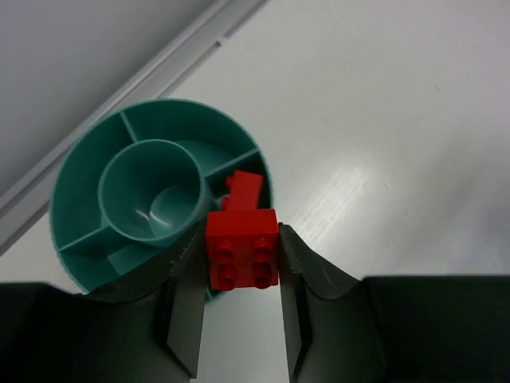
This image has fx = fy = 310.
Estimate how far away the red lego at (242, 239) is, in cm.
13.6
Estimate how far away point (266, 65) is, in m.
0.345
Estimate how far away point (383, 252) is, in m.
0.293
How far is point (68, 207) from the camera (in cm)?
21.7
